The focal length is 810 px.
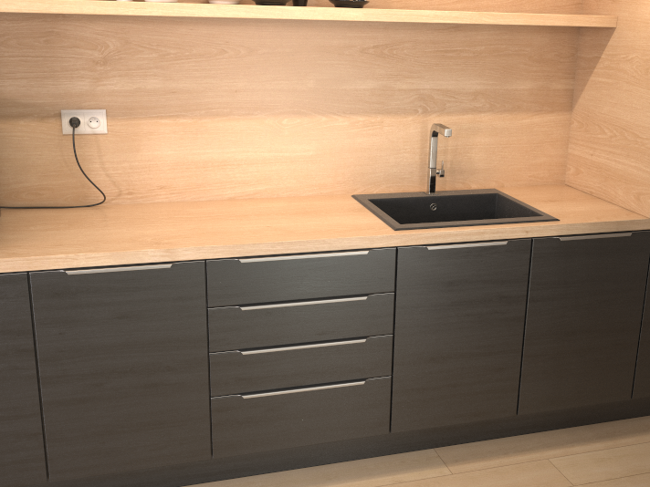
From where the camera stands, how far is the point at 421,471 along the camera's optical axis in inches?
111

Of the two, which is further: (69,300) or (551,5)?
(551,5)

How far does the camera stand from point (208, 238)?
2.57m

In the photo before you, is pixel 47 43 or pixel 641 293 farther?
pixel 641 293

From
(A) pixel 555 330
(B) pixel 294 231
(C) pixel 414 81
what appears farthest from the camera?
(C) pixel 414 81

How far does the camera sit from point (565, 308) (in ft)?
9.50

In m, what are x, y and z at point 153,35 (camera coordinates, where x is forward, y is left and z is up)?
(2.85, 0.59, 0.72)

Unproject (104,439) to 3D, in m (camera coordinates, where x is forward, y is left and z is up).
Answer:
(2.58, 0.69, -0.61)

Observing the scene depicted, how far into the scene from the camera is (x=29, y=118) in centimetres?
282

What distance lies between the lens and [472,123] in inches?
128

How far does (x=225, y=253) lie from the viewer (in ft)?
8.24

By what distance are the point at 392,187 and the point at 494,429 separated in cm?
102

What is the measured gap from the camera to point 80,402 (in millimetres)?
2527

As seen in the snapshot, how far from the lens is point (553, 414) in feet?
10.1

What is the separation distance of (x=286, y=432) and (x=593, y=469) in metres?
1.11

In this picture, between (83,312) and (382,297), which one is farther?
(382,297)

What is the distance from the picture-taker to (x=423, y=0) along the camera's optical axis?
3049 millimetres

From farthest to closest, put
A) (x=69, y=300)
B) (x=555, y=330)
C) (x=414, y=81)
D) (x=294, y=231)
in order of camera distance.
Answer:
(x=414, y=81)
(x=555, y=330)
(x=294, y=231)
(x=69, y=300)

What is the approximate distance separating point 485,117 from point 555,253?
72cm

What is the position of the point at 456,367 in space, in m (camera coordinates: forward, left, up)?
(2.84, -0.47, -0.44)

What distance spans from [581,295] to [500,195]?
53cm

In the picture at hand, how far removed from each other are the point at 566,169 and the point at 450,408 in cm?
120

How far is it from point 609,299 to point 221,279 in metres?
1.43
